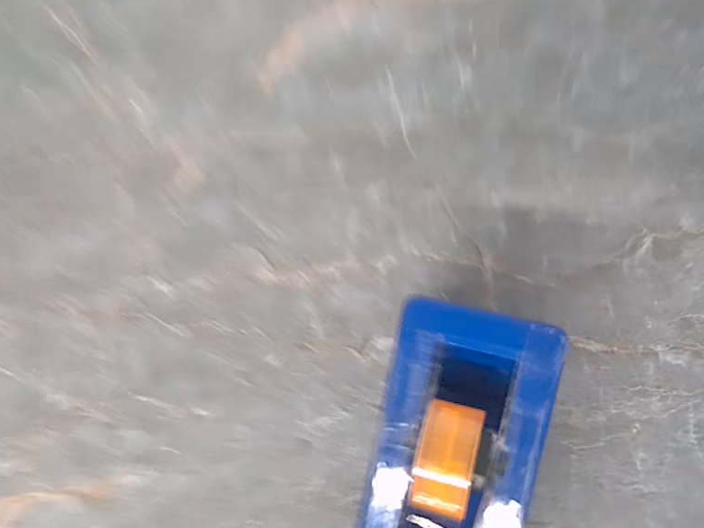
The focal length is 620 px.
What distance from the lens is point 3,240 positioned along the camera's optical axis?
14.06 inches

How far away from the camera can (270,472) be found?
296 mm

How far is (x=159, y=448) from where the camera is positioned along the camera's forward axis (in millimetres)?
307

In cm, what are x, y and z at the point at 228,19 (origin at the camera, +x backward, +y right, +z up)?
(-37.6, -7.6, 13.5)

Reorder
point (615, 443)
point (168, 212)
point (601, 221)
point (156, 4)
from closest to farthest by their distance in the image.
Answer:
point (615, 443) → point (601, 221) → point (168, 212) → point (156, 4)

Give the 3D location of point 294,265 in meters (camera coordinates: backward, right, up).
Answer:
(-0.326, -0.032, -0.001)

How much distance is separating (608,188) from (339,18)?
0.557 ft

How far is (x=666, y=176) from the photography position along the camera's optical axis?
0.312 m

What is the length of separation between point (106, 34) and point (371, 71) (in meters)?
0.173

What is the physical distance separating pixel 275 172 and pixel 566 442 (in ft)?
0.636

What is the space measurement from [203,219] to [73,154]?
9.8 cm

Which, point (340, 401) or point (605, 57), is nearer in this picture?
point (340, 401)

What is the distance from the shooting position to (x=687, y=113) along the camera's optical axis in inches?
12.57

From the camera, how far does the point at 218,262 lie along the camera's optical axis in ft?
1.090

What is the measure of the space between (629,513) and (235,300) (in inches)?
8.13

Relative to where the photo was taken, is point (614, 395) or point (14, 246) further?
point (14, 246)

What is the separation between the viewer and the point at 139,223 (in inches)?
13.63

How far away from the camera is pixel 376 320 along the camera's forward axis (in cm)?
31.1

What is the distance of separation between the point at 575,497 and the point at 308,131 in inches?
8.53

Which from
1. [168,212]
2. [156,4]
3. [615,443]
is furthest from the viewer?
[156,4]

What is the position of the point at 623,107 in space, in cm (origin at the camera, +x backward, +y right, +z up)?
(-32.5, 13.1, 7.0)

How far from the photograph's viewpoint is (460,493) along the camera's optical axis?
0.221 meters

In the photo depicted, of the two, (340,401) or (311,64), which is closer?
(340,401)
